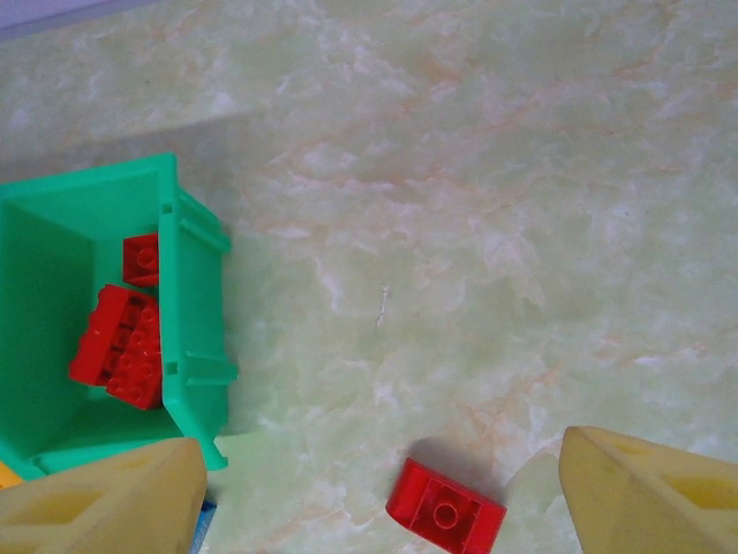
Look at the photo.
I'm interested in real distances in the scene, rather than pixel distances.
measured distance point column 661, row 507 to point column 502, row 491	0.226 meters
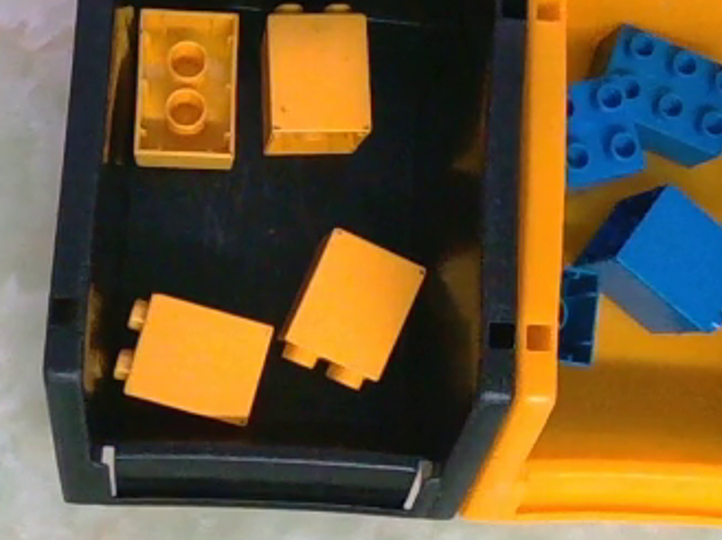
measured distance point column 288, row 418 to point column 385, row 312	0.053 meters
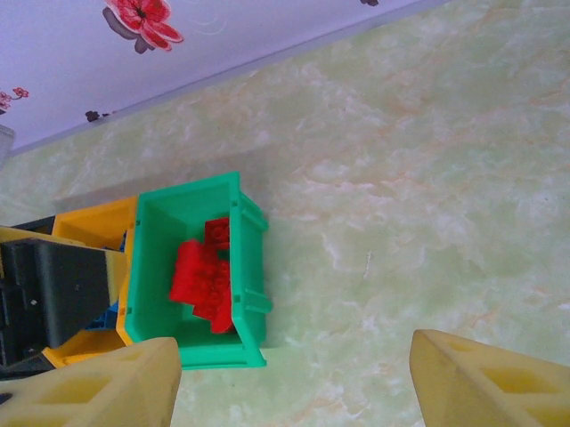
measured distance point column 214, row 46 to point column 51, row 42	0.215 meters
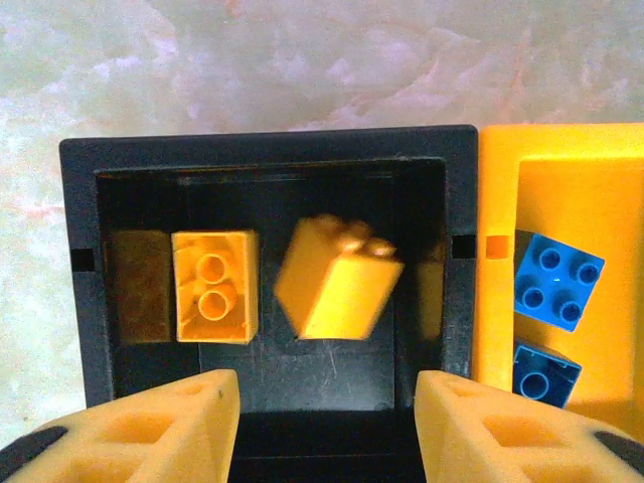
measured distance point column 437, row 336 to point column 78, row 380	0.185 meters
